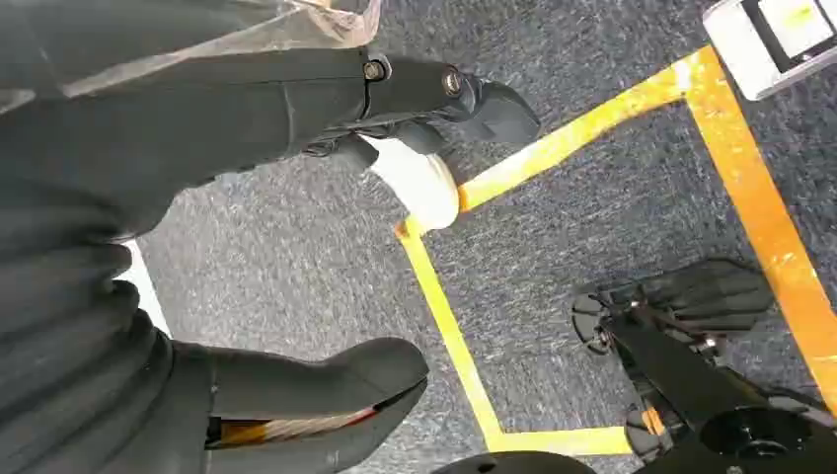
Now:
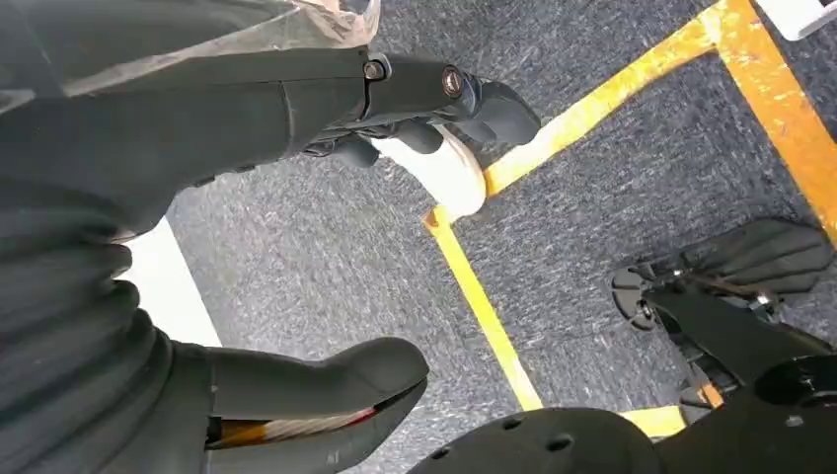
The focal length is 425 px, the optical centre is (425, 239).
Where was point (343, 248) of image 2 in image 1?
[310, 248]
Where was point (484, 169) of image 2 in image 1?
[459, 185]
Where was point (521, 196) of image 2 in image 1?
[493, 215]
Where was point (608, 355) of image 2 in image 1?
[563, 375]
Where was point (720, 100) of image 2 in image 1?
[684, 146]
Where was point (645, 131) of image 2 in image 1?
[614, 167]
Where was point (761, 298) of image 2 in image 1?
[709, 341]
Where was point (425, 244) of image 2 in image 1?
[394, 252]
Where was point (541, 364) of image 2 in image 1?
[498, 379]
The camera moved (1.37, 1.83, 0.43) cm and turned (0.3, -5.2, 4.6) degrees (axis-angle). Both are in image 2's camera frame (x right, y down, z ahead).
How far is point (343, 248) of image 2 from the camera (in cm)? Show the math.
Match in image 1: (310, 248)
Lens distortion: small
Corrected for the turn = (310, 248) rotated by (-0.3, 5.2, -4.6) degrees = (352, 258)
Disparity in y = 258 - 248 = 10 px
Pixels from centre = 258 - 239 = 19 px
Depth = (focal length · move down - pixels from centre · move ahead) / disparity = (425 · 1.83 - 19 · 0.43) / 10 = (777.75 - 8.17) / 10 = 769.58 / 10 = 77.0 cm
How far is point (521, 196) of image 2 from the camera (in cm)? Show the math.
Match in image 1: (493, 215)
Lens distortion: small
Corrected for the turn = (493, 215) rotated by (-0.3, 5.2, -4.6) degrees = (531, 210)
Disparity in y = 210 - 196 = 14 px
Pixels from centre = 210 - 239 = -29 px
Depth = (focal length · move down - pixels from centre · move ahead) / disparity = (425 · 1.83 - (-29) · 0.43) / 14 = (777.75 - (-12.47)) / 14 = 790.22 / 14 = 56.4 cm
